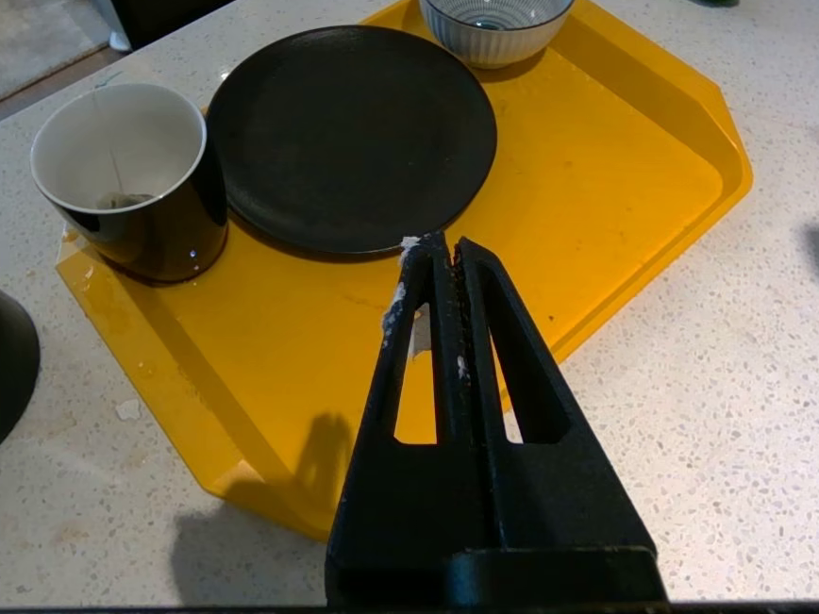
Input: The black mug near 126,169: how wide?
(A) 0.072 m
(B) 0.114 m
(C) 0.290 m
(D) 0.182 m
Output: (B) 0.114 m
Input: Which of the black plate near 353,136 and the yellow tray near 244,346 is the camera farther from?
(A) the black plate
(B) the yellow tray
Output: (A) the black plate
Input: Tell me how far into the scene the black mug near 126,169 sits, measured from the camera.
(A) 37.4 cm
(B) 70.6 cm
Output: (A) 37.4 cm
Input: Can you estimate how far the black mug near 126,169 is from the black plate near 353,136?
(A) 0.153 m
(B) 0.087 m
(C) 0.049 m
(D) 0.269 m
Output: (A) 0.153 m
